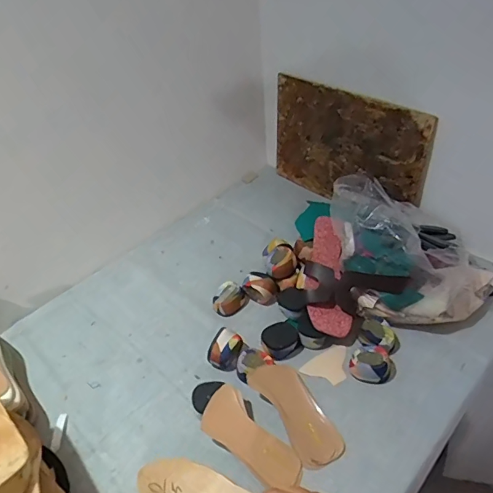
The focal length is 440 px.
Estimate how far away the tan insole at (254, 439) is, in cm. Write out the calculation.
Edge pixels: (207, 401), (300, 481)
Actual span ≈ 17.6 cm
Span in pixels = √((300 - 207)² + (481 - 401)²) = 123 px
Distance from the camera = focal length × actual span / span in pixels = 440 × 17.6 / 123 = 63.0 cm
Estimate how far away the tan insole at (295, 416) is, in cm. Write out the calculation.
Edge pixels: (264, 365), (330, 463)
Actual span ≈ 17.6 cm
Span in pixels = √((330 - 264)² + (463 - 365)²) = 118 px
Distance from the camera = focal length × actual span / span in pixels = 440 × 17.6 / 118 = 65.6 cm
